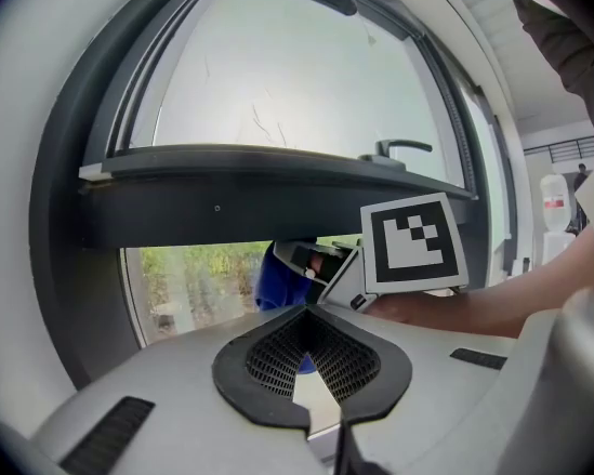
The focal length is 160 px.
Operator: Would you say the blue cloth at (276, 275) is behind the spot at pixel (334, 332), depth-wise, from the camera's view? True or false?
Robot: true
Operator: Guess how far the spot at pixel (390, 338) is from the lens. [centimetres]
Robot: 6.4cm
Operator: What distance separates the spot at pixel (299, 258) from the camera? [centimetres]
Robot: 17.2cm
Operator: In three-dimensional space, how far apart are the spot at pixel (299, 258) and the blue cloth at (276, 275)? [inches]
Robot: 1.7in
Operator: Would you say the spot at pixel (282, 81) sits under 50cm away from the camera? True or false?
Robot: true
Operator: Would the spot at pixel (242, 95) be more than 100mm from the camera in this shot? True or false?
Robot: true
